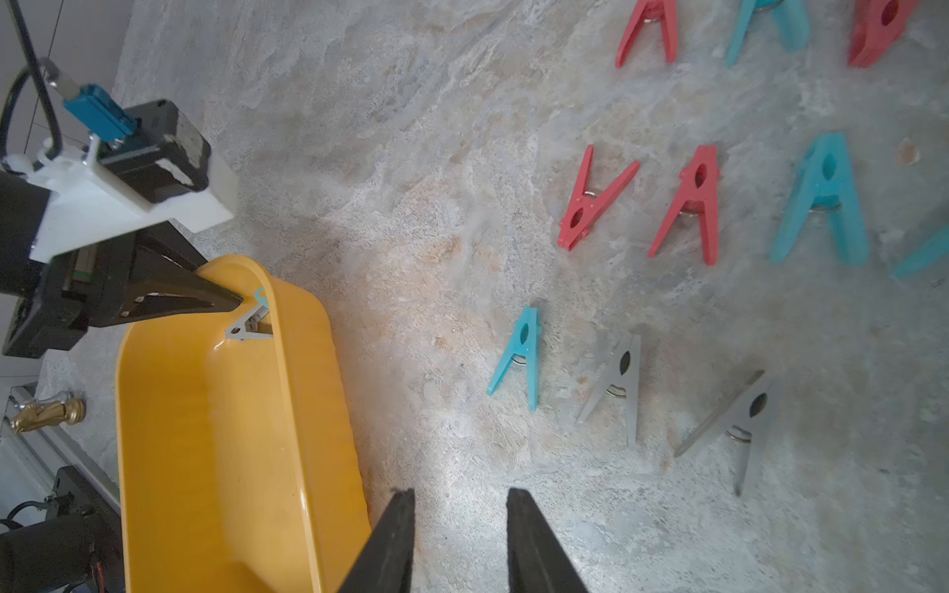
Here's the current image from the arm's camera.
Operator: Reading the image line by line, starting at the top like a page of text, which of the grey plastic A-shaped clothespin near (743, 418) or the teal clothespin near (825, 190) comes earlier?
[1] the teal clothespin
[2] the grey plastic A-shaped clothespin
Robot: [1]
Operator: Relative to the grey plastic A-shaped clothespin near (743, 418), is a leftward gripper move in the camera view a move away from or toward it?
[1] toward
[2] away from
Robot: [2]
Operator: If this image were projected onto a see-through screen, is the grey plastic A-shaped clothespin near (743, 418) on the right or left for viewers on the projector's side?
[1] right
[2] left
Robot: [1]
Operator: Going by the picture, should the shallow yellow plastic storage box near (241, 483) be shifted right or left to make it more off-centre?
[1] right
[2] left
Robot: [2]
